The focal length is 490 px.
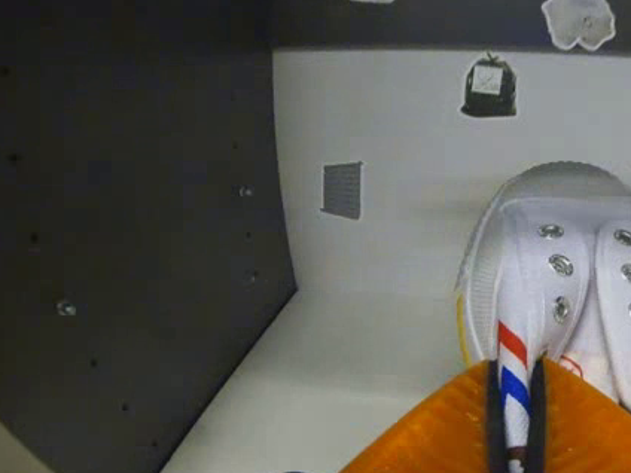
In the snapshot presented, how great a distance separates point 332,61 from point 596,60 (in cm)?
16.9

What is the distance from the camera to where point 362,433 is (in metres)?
0.237

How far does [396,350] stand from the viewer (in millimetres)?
305

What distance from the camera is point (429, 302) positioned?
35.2 cm

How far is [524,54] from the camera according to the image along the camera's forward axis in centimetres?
24.1

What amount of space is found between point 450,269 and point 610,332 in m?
0.200

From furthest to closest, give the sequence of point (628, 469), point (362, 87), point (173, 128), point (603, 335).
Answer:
1. point (362, 87)
2. point (173, 128)
3. point (603, 335)
4. point (628, 469)

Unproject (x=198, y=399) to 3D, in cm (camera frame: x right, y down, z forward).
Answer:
(-7.6, 10.5, 25.5)

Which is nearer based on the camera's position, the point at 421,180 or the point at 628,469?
the point at 628,469

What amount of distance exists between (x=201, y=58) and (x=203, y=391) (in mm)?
202

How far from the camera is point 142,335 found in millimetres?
215

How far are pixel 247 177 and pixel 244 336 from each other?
11.5 cm

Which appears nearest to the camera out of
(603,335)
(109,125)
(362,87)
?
(603,335)

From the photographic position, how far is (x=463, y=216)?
31.0cm

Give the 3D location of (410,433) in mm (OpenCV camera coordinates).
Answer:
(17, 54, 105)

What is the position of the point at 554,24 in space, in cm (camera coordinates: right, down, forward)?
(13.3, -14.2, 22.5)

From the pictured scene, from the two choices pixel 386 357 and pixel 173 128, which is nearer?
pixel 173 128

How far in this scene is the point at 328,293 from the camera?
380 millimetres

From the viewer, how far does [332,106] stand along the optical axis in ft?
1.006

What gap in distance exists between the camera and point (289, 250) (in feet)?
1.218

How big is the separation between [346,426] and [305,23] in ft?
0.901

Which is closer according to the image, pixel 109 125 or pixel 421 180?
pixel 109 125

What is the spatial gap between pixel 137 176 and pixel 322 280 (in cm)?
20.6
